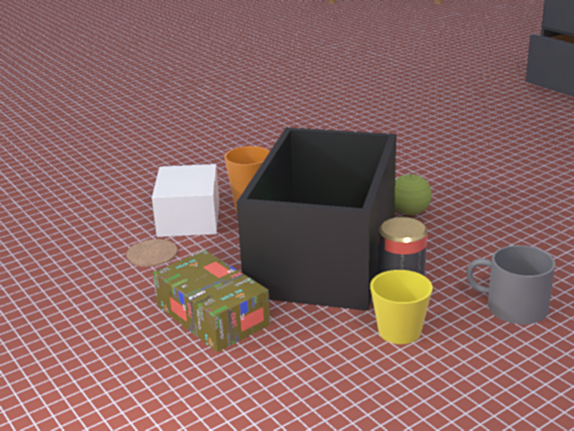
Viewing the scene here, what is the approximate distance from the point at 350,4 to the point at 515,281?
1955 mm

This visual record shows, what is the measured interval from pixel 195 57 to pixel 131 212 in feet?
3.258

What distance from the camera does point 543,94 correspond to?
206.8 cm

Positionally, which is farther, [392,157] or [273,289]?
[392,157]

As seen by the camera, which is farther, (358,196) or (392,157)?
(358,196)

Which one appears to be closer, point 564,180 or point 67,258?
point 67,258

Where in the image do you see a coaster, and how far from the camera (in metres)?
(152, 252), 1.435 metres

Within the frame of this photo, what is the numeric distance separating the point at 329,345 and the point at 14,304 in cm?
51.3

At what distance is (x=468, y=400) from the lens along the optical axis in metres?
1.075

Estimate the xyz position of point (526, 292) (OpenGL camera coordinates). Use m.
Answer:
(0.347, -0.111, -1.191)

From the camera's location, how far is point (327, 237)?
1219 mm

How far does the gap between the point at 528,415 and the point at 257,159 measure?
0.728m

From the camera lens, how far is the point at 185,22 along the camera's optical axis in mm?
2811

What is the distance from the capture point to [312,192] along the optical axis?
1.520m

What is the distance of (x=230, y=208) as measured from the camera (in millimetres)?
1581

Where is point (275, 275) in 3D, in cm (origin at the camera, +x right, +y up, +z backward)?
(-1.7, -9.2, -127.4)

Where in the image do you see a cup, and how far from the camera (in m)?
[396, 314], 1.153 m

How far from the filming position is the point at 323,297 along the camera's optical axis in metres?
1.271

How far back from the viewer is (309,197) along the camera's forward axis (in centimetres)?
152.6
